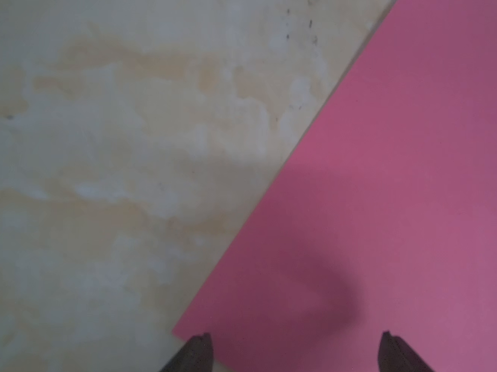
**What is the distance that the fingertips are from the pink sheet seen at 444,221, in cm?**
8.0 cm

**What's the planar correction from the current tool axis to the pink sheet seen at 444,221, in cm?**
right by 6.8 cm, then up by 3.0 cm

